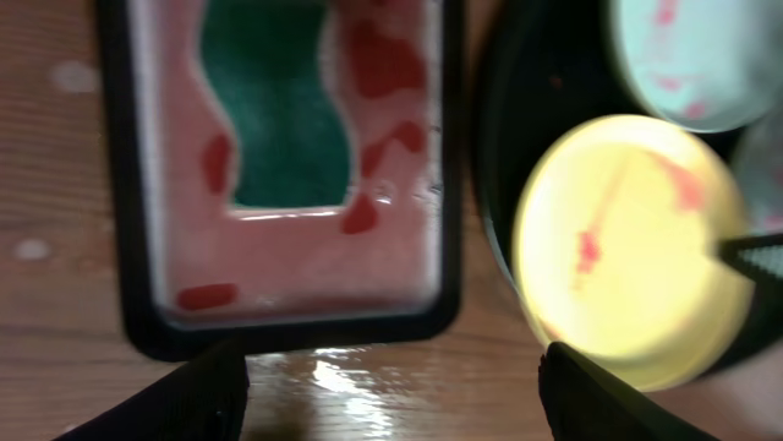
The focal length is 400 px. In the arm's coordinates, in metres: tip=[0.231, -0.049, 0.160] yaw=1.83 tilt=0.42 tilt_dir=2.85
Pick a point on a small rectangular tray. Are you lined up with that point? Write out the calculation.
Small rectangular tray: pixel (282, 102)
Going straight down, the gripper lands at: (332, 248)
Gap right in the picture ≈ -0.030 m
Gap up in the picture ≈ 0.090 m
Picture right, in the arm's axes = (cos(yaw), sin(yaw)) = (cos(1.83), sin(1.83)) = (-0.256, 0.967)
Picture up, in the arm's axes = (-sin(yaw), cos(yaw)) = (-0.967, -0.256)
Move = gap right × picture right + gap up × picture up = -0.030 × (-0.256, 0.967) + 0.090 × (-0.967, -0.256) = (-0.079, -0.052) m
New position = tip + move = (0.231, -0.049) + (-0.079, -0.052) = (0.152, -0.101) m
Length of the move = √((-0.079)² + (-0.052)²) = 0.095 m
Lined up (within 0.02 m)? 0.095 ≥ 0.02, so no
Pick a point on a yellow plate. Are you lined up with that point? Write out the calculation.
Yellow plate: pixel (629, 210)
Going straight down, the gripper lands at: (332, 248)
Gap right in the picture ≈ 0.221 m
Gap up in the picture ≈ 0.024 m
Picture right, in the arm's axes = (cos(yaw), sin(yaw)) = (cos(1.83), sin(1.83)) = (-0.256, 0.967)
Picture up, in the arm's axes = (-sin(yaw), cos(yaw)) = (-0.967, -0.256)
Move = gap right × picture right + gap up × picture up = 0.221 × (-0.256, 0.967) + 0.024 × (-0.967, -0.256) = (-0.080, 0.208) m
New position = tip + move = (0.231, -0.049) + (-0.080, 0.208) = (0.151, 0.159) m
Length of the move = √((-0.080)² + 0.208²) = 0.223 m
Lined up (within 0.02 m)? 0.223 ≥ 0.02, so no
